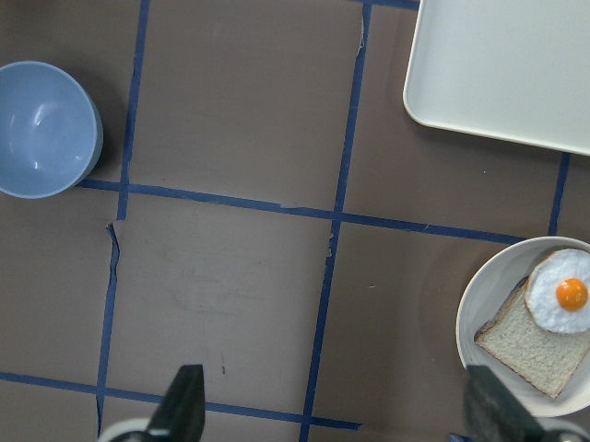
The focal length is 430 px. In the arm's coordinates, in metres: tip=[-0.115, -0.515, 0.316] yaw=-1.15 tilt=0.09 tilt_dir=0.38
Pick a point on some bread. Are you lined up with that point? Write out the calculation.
Bread: at (546, 356)
Where the gripper would land: (310, 267)
Offset right in the image: about 0.257 m
Offset up in the image: about -0.102 m
Image right, in the arm's axes = (cos(yaw), sin(yaw)) = (cos(-1.15), sin(-1.15)) = (0.408, -0.913)
Image up, in the arm's axes = (-sin(yaw), cos(yaw)) = (0.913, 0.408)
Move = offset right * image right + offset up * image up = 0.257 * (0.408, -0.913) + (-0.102) * (0.913, 0.408) = (0.012, -0.276) m
Goal = tip + move = (-0.115, -0.515) + (0.012, -0.276) = (-0.103, -0.791) m
Distance to move = sqrt(0.012^2 + (-0.276)^2) = 0.276 m
Lined up (within 0.02 m)? 0.276 >= 0.02, so no
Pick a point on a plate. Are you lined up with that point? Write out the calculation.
Plate: at (489, 289)
Where the gripper would land: (310, 267)
Offset right in the image: about 0.197 m
Offset up in the image: about -0.027 m
Image right, in the arm's axes = (cos(yaw), sin(yaw)) = (cos(-1.15), sin(-1.15)) = (0.408, -0.913)
Image up, in the arm's axes = (-sin(yaw), cos(yaw)) = (0.913, 0.408)
Move = offset right * image right + offset up * image up = 0.197 * (0.408, -0.913) + (-0.027) * (0.913, 0.408) = (0.056, -0.191) m
Goal = tip + move = (-0.115, -0.515) + (0.056, -0.191) = (-0.059, -0.706) m
Distance to move = sqrt(0.056^2 + (-0.191)^2) = 0.199 m
Lined up (within 0.02 m)? 0.199 >= 0.02, so no
